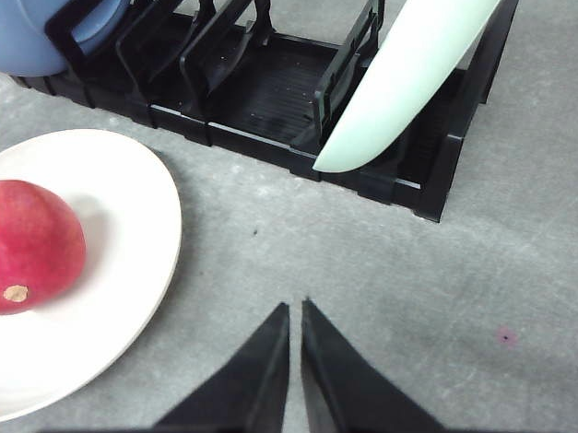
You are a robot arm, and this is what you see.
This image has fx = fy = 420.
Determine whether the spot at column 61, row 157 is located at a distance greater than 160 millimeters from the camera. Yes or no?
yes
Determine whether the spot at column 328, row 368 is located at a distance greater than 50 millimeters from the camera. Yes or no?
yes
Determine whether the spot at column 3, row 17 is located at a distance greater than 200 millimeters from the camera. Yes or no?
yes
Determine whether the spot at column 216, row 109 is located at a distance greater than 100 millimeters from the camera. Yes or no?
yes
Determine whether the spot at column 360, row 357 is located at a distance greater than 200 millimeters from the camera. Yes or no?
no
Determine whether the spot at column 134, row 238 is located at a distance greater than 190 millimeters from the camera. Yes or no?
yes
